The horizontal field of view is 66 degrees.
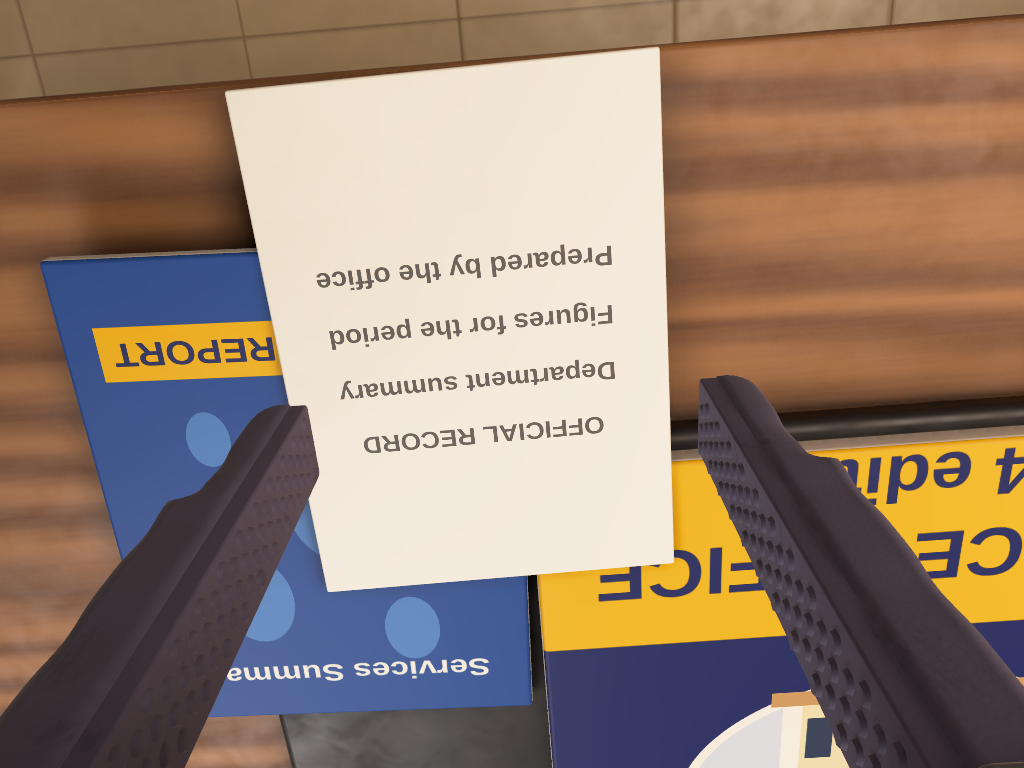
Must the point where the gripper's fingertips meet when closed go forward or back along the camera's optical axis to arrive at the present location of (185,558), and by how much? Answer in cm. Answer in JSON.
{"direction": "back", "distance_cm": 5.5}

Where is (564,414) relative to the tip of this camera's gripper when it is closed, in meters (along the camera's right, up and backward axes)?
(0.032, -0.009, -0.294)

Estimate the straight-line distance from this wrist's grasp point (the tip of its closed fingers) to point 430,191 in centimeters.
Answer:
27.6

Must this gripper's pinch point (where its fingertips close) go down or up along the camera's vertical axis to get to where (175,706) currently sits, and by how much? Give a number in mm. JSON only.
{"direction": "down", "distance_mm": 31}

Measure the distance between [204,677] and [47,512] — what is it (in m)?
0.505

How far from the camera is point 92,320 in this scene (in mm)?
446

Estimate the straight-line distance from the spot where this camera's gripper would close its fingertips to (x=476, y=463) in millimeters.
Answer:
308

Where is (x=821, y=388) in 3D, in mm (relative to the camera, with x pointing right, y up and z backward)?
(196, -3, -502)

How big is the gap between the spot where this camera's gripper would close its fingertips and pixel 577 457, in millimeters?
308

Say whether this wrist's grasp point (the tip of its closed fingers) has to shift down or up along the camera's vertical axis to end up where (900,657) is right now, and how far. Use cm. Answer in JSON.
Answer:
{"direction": "down", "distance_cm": 2.0}

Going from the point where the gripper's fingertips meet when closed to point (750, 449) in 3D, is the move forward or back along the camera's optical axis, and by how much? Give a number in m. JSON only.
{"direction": "back", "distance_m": 0.035}

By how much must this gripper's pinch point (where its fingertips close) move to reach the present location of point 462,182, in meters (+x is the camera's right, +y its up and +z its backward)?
(-0.024, 0.115, -0.249)

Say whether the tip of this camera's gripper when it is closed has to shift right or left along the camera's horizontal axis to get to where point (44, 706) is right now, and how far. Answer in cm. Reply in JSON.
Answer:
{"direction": "left", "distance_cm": 5.0}

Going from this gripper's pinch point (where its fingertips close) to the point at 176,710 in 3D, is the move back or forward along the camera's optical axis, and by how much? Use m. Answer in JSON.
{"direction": "back", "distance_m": 0.070}

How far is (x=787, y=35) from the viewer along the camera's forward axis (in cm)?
42.5

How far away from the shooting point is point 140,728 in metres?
0.090

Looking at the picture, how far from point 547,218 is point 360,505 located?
0.672 ft

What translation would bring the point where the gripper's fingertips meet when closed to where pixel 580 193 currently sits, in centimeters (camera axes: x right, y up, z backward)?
(3.8, 11.0, -25.1)

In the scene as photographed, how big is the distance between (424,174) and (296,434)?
0.933 ft

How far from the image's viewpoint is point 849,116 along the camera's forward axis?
439 mm
